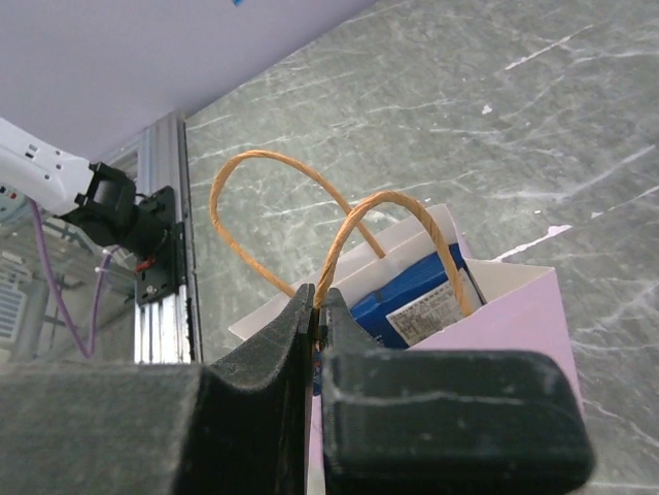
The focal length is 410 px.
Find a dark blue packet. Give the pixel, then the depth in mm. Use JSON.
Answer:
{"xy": [407, 294], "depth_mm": 244}

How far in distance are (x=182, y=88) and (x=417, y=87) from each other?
445 mm

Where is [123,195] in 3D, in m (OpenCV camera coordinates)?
(-0.277, -0.064, 0.520)

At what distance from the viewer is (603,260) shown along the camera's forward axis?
359mm

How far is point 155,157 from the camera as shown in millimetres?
727

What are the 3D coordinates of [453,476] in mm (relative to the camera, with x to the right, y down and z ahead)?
(11, 21, 36)

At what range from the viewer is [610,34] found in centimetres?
45.9

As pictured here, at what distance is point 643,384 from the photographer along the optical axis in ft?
1.02

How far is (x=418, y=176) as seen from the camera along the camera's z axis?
0.48 meters

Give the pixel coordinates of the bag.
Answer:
(505,309)

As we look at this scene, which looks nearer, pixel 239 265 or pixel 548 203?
pixel 548 203

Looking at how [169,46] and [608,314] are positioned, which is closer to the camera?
[608,314]

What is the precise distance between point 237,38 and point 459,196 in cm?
49.5

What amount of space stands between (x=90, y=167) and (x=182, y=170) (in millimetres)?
191

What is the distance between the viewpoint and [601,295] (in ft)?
1.14

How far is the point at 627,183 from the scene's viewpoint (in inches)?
14.97

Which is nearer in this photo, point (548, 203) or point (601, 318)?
point (601, 318)

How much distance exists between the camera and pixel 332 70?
63.6 centimetres

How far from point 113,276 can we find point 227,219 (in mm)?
227
